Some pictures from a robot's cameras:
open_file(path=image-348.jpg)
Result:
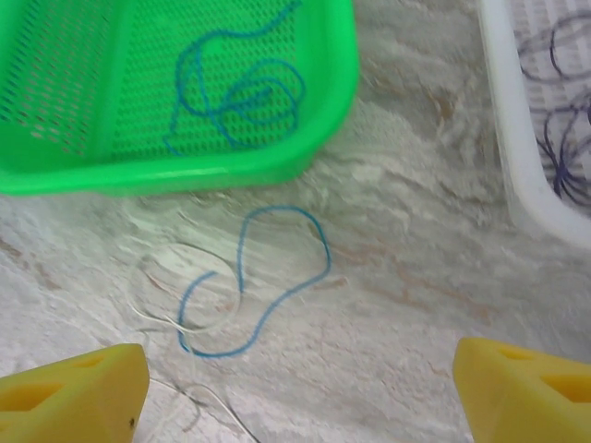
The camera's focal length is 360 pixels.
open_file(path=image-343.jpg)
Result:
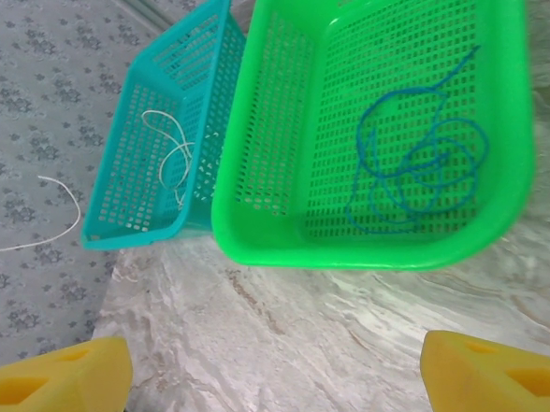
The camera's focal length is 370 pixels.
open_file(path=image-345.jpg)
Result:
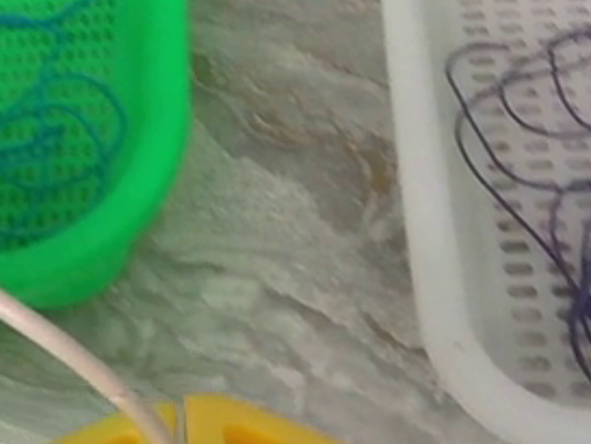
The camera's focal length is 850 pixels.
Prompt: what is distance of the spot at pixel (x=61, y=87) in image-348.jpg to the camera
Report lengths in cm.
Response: About 29.7 centimeters

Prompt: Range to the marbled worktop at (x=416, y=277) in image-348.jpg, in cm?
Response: About 25.2 centimeters

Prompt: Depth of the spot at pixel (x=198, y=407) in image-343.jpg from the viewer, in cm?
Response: About 41.8 centimeters

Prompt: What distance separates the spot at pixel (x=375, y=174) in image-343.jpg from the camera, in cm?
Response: About 35.9 centimeters

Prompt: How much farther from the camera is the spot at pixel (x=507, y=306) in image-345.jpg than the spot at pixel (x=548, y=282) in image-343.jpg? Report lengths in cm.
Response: 9.3 centimeters

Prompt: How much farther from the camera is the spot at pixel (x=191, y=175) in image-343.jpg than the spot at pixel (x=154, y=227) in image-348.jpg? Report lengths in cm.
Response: 9.6 centimeters

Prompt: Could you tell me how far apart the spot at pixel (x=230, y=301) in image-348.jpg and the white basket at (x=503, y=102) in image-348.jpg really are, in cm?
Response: About 21.2 centimeters

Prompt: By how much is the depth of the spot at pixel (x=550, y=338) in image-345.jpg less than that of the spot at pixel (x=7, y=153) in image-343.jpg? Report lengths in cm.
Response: 25.9 centimeters

